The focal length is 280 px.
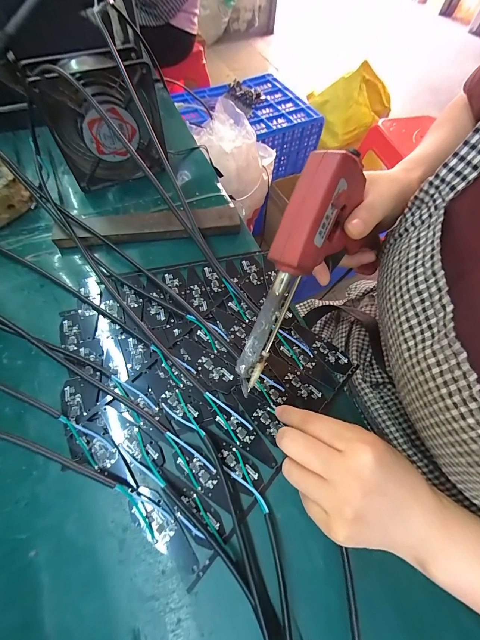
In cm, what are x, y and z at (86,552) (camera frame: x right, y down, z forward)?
(-10.8, 16.3, 19.6)

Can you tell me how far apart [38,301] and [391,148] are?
1.280 metres

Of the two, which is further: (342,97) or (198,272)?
(342,97)

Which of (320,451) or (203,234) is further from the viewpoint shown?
(203,234)

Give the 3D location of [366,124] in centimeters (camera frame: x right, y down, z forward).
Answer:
(57.8, -89.3, 127.7)

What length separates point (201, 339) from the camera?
0.269 m

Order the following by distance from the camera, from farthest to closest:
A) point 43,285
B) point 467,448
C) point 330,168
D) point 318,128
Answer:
1. point 318,128
2. point 43,285
3. point 330,168
4. point 467,448

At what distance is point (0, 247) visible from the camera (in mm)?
308

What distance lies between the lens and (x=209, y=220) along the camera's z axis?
1.080 ft

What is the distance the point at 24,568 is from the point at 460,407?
0.293m

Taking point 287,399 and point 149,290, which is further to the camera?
point 149,290

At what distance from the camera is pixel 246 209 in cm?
71.8

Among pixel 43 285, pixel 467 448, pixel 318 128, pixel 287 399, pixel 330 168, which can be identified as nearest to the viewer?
pixel 467 448

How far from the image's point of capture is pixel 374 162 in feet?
3.607

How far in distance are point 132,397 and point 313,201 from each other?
209 millimetres

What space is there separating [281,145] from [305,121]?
134mm

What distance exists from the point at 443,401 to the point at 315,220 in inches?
5.14

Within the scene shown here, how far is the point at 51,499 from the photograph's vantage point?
0.208 meters

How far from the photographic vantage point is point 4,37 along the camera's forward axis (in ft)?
1.112

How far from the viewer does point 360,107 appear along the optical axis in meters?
1.238

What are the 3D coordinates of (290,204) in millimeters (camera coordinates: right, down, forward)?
(35, -79, 190)

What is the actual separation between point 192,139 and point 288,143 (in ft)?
2.813

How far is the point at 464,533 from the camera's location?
180mm
